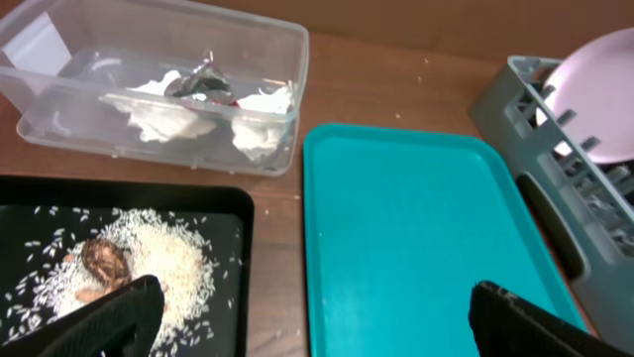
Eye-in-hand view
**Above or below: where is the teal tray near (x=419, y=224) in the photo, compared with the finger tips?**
above

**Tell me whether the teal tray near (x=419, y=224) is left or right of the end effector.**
right

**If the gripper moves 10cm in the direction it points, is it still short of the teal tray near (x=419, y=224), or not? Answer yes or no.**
yes

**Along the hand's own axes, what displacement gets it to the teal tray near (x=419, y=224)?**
right: 12.7cm, then down: 15.5cm, then forward: 26.4cm

